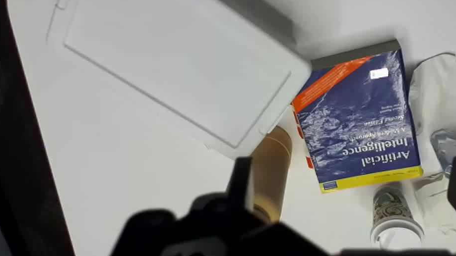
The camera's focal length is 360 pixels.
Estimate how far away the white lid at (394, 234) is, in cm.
60.9
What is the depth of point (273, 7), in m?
0.569
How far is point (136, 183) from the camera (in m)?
0.793
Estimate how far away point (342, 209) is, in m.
0.759
